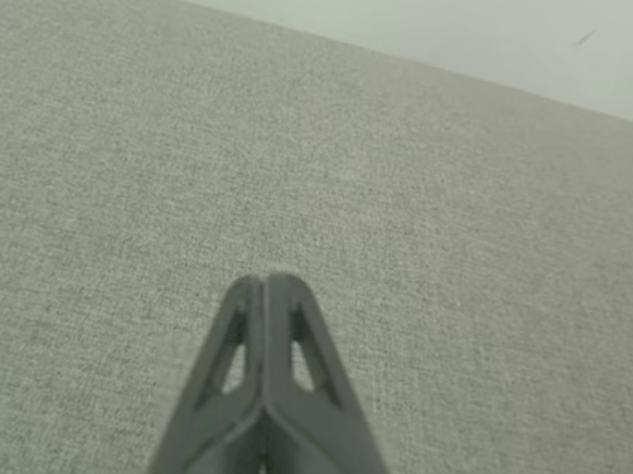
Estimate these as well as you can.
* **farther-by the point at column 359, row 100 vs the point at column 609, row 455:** 0.14 meters
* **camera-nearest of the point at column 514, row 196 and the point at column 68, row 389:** the point at column 68, row 389
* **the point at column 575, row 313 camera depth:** 0.27 meters
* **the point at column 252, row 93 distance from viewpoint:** 0.34 meters
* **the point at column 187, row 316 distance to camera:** 0.22 meters
